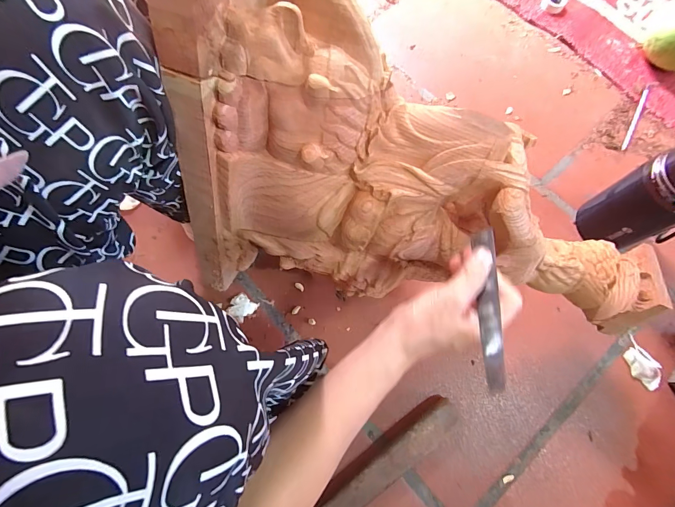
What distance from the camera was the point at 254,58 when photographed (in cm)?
26.0

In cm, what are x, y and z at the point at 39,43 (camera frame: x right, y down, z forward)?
(-15.7, -11.0, 17.9)

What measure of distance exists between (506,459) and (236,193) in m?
0.531

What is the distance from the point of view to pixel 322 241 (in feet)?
1.397

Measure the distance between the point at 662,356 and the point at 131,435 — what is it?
731 millimetres

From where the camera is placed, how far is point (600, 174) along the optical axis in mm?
639

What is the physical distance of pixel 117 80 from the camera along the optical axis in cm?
20.7

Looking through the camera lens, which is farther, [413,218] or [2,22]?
[413,218]

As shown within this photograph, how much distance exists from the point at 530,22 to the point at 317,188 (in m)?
0.749

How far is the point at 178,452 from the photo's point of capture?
113 millimetres

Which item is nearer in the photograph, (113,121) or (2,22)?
(2,22)

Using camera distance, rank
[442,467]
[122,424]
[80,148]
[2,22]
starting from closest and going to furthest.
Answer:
1. [122,424]
2. [2,22]
3. [80,148]
4. [442,467]

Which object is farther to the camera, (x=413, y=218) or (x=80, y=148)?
(x=413, y=218)

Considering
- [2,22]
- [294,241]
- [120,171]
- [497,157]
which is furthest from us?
[294,241]

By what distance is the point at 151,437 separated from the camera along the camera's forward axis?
0.107m

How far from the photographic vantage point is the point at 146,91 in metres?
0.223

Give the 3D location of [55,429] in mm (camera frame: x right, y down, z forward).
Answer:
(-78, 48, 94)

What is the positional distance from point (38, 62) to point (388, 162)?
0.257 metres

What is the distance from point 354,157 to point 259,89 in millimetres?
100

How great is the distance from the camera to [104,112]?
220 millimetres

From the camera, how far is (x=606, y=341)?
1.795 feet

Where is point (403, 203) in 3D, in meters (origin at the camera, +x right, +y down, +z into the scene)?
(0.067, -0.050, 0.343)

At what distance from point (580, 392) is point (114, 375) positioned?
64.1cm
